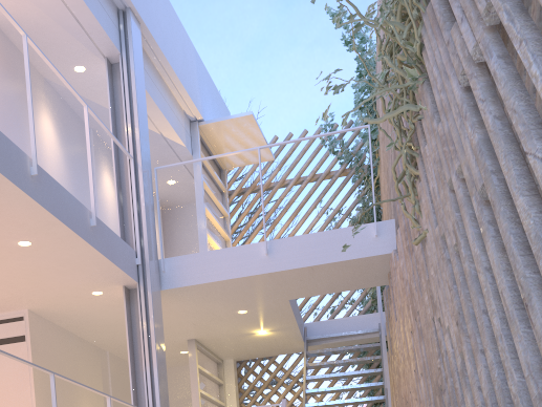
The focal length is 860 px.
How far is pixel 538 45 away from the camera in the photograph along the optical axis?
118 centimetres

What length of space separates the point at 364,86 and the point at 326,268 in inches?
86.6

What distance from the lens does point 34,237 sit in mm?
4055

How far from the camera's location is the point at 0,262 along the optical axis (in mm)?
4293

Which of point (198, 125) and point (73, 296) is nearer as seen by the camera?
point (73, 296)

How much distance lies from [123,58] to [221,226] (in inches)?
66.1

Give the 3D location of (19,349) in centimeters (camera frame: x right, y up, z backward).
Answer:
(-140, -74, -490)

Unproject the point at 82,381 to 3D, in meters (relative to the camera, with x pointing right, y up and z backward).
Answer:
(-1.18, -1.02, -5.47)

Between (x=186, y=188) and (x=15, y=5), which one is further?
(x=186, y=188)

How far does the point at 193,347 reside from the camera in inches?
231

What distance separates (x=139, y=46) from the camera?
5.30m

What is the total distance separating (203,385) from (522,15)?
498 centimetres

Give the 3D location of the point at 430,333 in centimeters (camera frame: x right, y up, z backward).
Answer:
(45, -34, -251)

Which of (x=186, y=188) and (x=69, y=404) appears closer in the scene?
(x=69, y=404)

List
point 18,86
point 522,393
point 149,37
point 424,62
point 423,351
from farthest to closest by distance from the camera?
point 149,37 > point 18,86 > point 423,351 > point 424,62 > point 522,393

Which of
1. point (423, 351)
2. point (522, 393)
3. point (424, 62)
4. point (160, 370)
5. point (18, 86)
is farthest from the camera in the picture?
point (18, 86)

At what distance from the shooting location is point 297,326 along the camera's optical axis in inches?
229

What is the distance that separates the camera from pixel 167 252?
6898 mm

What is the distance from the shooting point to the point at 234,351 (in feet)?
20.7

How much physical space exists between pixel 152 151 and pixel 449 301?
435cm

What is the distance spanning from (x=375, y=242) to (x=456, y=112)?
9.45 feet

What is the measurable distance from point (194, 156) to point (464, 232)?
4.53 metres

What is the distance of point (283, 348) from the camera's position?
6342mm
